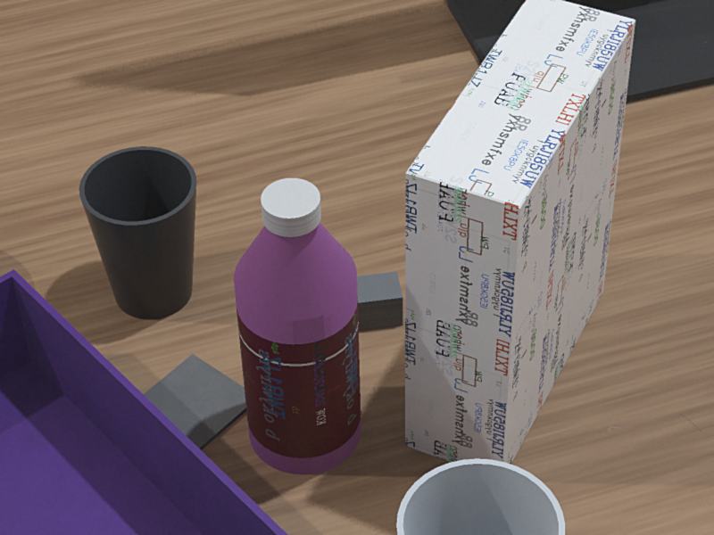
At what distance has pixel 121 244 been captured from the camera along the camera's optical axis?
1.006 m

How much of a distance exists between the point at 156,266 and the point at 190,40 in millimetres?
291

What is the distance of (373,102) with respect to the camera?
47.50 inches

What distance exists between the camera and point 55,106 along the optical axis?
1.210m

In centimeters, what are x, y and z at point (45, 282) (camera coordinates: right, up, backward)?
(-19.7, -0.9, -108.6)

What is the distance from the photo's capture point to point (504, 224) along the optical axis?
830 millimetres

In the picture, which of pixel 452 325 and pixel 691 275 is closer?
pixel 452 325

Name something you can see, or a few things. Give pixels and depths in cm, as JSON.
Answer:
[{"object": "box", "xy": [511, 229], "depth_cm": 83.0}, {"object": "cup", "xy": [145, 248], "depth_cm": 100.7}]

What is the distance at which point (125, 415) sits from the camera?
0.946 metres

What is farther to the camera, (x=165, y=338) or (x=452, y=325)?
(x=165, y=338)

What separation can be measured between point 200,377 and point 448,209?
247mm

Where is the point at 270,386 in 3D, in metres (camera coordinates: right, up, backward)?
(-0.046, -0.064, -0.925)

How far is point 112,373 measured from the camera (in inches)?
36.63

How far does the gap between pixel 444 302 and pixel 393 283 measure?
0.158 m

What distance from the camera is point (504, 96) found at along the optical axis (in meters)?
0.877

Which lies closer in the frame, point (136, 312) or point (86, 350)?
point (86, 350)

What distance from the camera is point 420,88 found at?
1217 millimetres

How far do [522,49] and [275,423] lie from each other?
24.5cm
